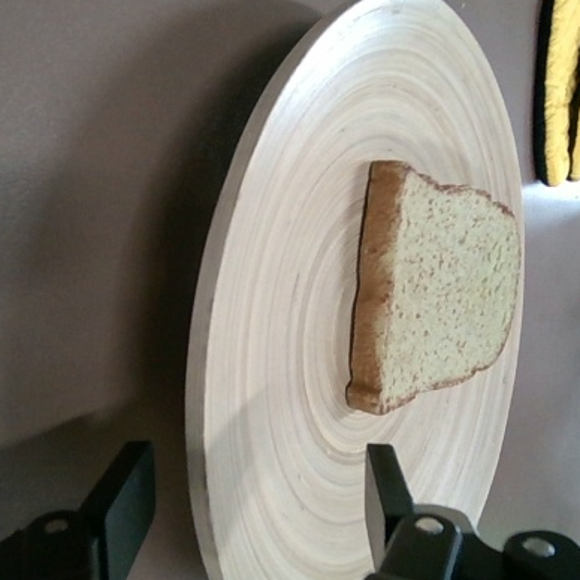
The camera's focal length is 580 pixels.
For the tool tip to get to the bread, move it 0.085 m to the right, 0.063 m up and 0.140 m forward.
